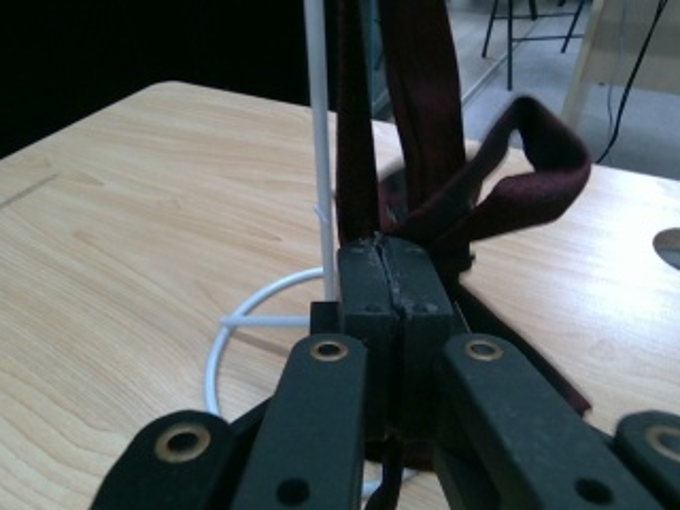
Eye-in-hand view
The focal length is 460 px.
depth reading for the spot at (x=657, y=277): 0.271 m
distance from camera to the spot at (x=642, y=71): 1.190 m
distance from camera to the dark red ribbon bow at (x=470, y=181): 0.106 m
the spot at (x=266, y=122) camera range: 0.451 m
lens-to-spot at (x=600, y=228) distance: 0.307 m
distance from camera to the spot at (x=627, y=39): 1.154 m
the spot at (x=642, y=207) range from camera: 0.321 m
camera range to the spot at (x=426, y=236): 0.115 m
